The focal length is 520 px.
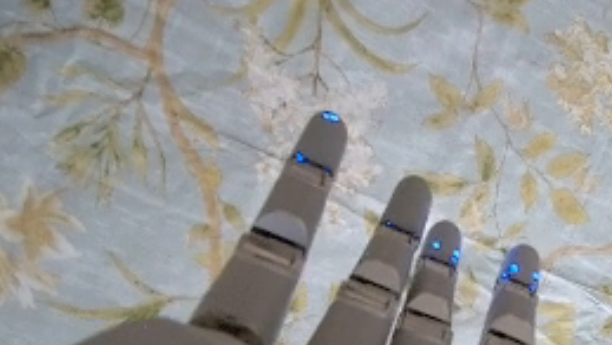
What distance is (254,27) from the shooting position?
447 mm

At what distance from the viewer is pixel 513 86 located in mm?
423

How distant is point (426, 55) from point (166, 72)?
0.647 ft

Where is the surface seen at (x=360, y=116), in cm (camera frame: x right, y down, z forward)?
(4.6, -4.1, 44.0)

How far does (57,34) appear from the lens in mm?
466

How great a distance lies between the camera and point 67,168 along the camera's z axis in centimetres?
47.1

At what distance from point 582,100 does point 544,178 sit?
0.223 ft

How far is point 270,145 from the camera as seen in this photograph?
45.0 centimetres

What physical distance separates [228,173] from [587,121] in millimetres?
300

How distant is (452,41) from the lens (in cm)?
42.9

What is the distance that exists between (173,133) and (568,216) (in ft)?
1.074

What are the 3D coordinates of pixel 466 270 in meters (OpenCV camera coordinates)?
(0.138, 0.077, 0.435)

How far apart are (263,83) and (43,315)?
0.803 feet

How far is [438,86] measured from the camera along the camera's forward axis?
43.1 centimetres

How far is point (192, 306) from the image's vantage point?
464 millimetres

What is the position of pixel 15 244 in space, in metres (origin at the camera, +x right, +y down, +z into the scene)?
(-0.213, 0.057, 0.479)

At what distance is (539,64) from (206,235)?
301mm

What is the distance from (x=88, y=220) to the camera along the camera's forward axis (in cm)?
47.1
